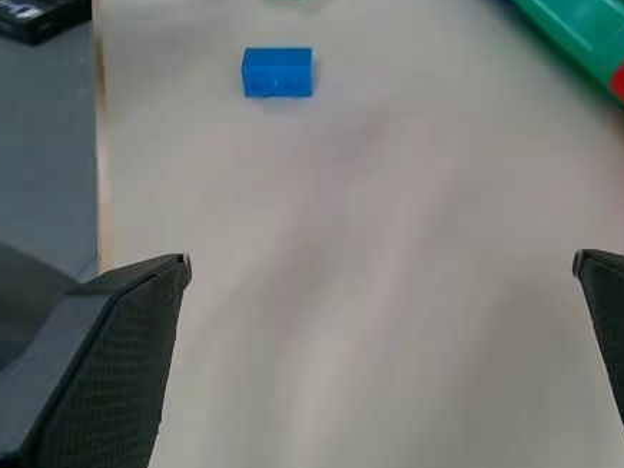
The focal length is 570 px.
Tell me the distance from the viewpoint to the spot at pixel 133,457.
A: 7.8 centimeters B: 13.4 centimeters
A
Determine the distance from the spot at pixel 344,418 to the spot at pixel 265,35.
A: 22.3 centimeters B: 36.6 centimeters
A
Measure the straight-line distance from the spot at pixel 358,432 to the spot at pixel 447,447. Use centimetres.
2.4 centimeters
